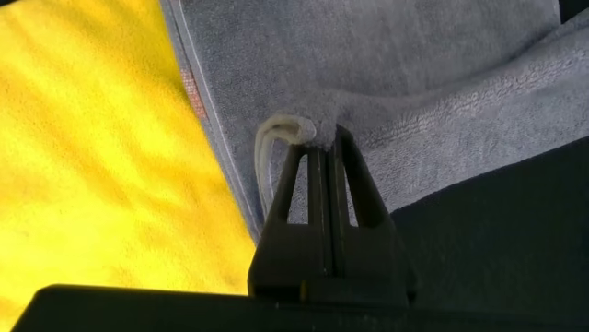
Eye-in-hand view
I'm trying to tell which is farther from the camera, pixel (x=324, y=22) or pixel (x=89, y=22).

pixel (x=324, y=22)

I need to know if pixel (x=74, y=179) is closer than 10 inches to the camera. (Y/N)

Y

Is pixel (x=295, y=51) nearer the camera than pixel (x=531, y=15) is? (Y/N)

Y

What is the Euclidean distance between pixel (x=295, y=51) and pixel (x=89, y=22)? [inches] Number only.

5.0

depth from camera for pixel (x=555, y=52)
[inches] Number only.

8.6

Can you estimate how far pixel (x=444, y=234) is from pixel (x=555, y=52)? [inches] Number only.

6.3

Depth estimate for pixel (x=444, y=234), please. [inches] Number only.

9.9

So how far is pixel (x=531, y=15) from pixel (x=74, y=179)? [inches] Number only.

14.6

